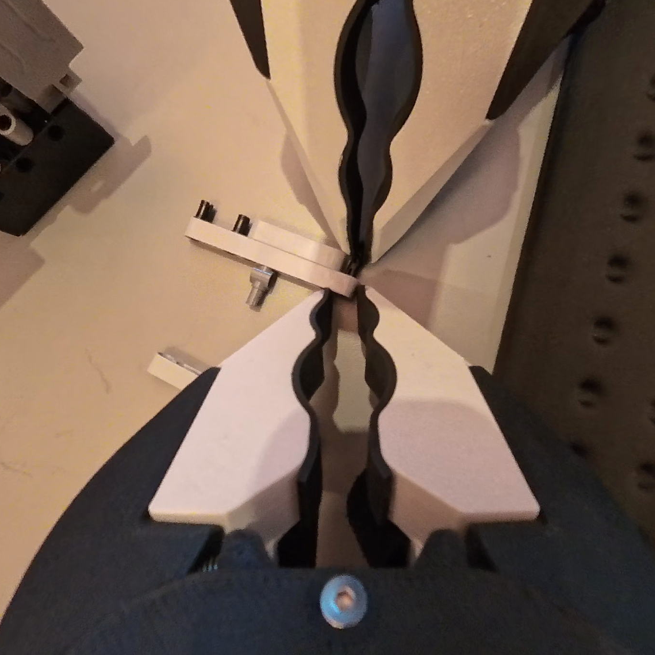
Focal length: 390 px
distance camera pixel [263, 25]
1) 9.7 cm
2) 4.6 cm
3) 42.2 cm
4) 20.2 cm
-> 1
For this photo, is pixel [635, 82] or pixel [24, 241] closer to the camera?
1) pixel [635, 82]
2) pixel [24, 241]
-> 1
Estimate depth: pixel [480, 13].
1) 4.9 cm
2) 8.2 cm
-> 2
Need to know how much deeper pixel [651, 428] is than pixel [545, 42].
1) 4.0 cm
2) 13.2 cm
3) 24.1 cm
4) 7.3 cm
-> 1
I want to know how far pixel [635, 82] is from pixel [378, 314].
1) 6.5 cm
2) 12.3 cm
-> 2
